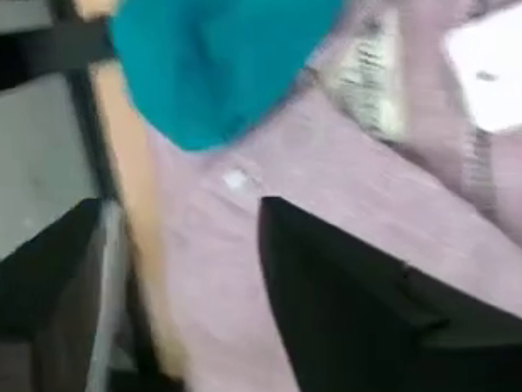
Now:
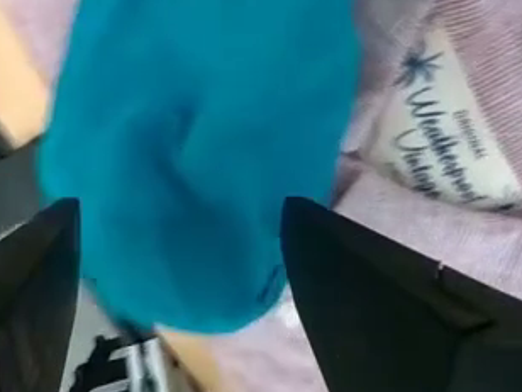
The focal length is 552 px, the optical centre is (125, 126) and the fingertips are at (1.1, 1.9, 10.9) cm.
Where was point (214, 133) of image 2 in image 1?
[234, 25]
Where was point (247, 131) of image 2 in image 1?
[255, 25]
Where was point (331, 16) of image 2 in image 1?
out of view
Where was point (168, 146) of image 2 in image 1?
[202, 20]
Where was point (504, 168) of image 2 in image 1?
[399, 116]
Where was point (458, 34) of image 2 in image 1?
[403, 18]
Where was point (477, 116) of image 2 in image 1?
[398, 76]
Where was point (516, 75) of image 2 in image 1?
[427, 59]
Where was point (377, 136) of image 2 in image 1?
[329, 64]
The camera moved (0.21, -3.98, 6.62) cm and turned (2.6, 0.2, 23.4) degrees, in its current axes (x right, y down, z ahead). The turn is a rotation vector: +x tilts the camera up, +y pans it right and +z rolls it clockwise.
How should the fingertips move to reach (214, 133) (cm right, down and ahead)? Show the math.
In image 1: (234, 25)
Lens distortion: small
Without the rotation = (234, 25) rotated by (-2.6, -0.2, -23.4) degrees = (188, 16)
Shift in y = 16 - 133 = -117 px
Pixels from centre = 16 - 126 = -110 px
Depth = (focal length * move down - pixels from centre * move ahead) / shift = (552 * (-3.98) - (-110) * 6.62) / (-117) = (-2196.96 - (-728.2)) / (-117) = -1468.76 / (-117) = 12.6 cm
Right of the camera = (x - centre x) * depth / focal length = (214 - 125) * 12.6 / 552 = 2.0 cm
Down from the camera = (y - centre y) * depth / focal length = (133 - 126) * 12.6 / 552 = 0.2 cm
From the fingertips = (right, down, depth) - fingertips = (2.0, 0.2, 12.6) - (1.1, 1.9, 10.9) = (0.9, -1.7, 1.7) cm
Between the fingers? no
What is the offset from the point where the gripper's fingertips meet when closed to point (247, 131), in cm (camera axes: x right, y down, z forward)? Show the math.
In image 1: (255, 25)
Lens distortion: small
Without the rotation = (255, 25) rotated by (-2.6, -0.2, -23.4) degrees = (207, 8)
Shift in y = 8 - 131 = -123 px
Pixels from centre = 8 - 126 = -118 px
Depth = (focal length * move down - pixels from centre * move ahead) / shift = (552 * (-3.98) - (-118) * 6.62) / (-123) = (-2196.96 - (-781.16)) / (-123) = -1415.8 / (-123) = 11.5 cm
Right of the camera = (x - centre x) * depth / focal length = (247 - 125) * 11.5 / 552 = 2.5 cm
Down from the camera = (y - centre y) * depth / focal length = (131 - 126) * 11.5 / 552 = 0.1 cm
From the fingertips = (right, down, depth) - fingertips = (2.5, 0.1, 11.5) - (1.1, 1.9, 10.9) = (1.4, -1.8, 0.6) cm
Between the fingers? maybe
